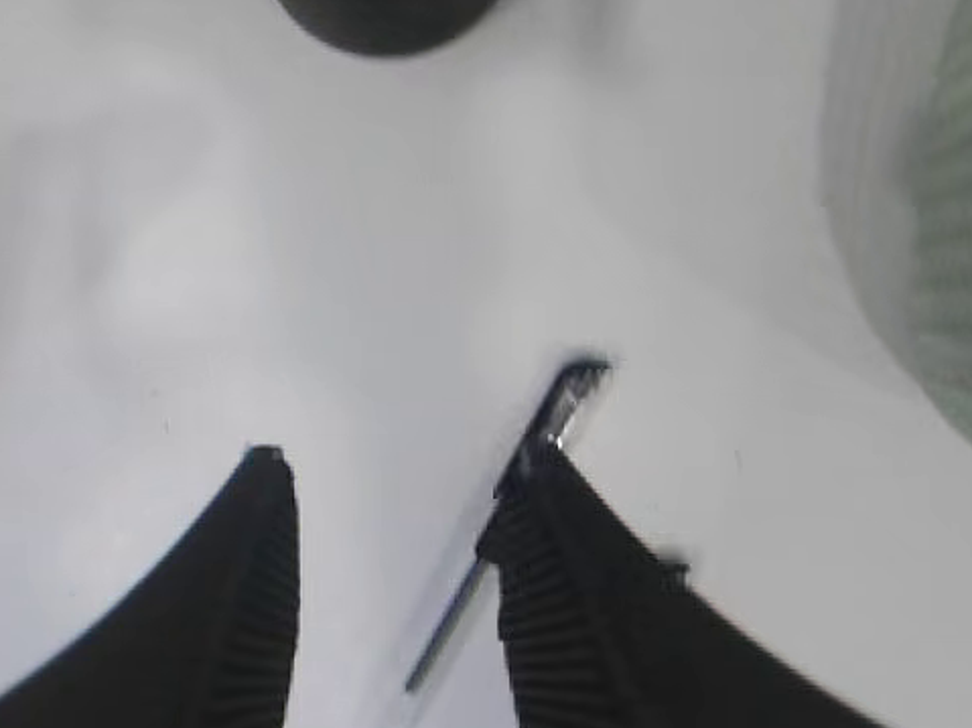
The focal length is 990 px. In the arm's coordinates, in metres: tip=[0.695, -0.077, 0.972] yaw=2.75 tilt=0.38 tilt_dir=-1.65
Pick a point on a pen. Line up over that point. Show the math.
Pen: at (451, 617)
Going straight down, the gripper lands at: (455, 307)
Offset right in the picture ≈ -0.001 m
Offset up in the picture ≈ -0.091 m
Picture right, in the arm's axes = (cos(yaw), sin(yaw)) = (cos(2.75), sin(2.75)) = (-0.924, 0.382)
Picture up, in the arm's axes = (-sin(yaw), cos(yaw)) = (-0.382, -0.924)
Move = offset right * picture right + offset up * picture up = -0.001 * (-0.924, 0.382) + (-0.091) * (-0.382, -0.924) = (0.036, 0.084) m
Goal = tip + move = (0.695, -0.077) + (0.036, 0.084) = (0.731, 0.007) m
Length of the move = sqrt(0.036^2 + 0.084^2) = 0.091 m
Lined up already (within 0.02 m)? 0.091 >= 0.02, so no
